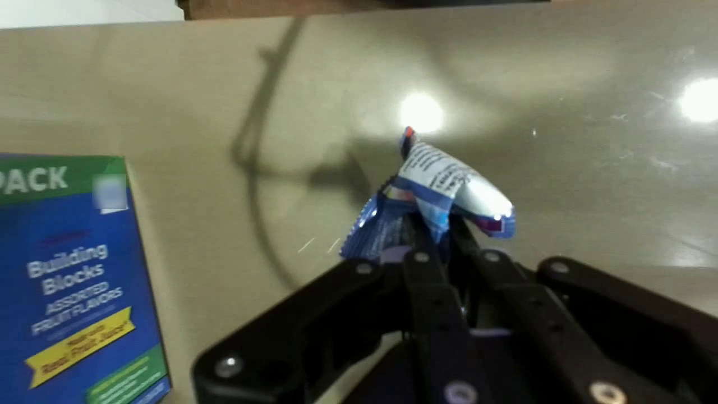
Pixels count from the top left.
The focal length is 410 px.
[INFO] real distance pixel <214, 228> to pixel <631, 150> (millimeters): 263
[INFO] estimated 3D distance, pixel <675, 190> to pixel <164, 284> (millimeters): 331
[INFO] pixel <265, 269> observed depth (millimeters): 280
[INFO] depth at pixel <631, 150> (millimeters): 236
[INFO] depth reading for pixel <214, 228> (millimeters): 281
[INFO] camera-to-pixel <675, 190> distance (millimeters): 236
[INFO] pixel <164, 284> camera depth (millimeters): 292
[INFO] farther one between pixel <692, 316> and pixel <272, 112>: pixel <272, 112>
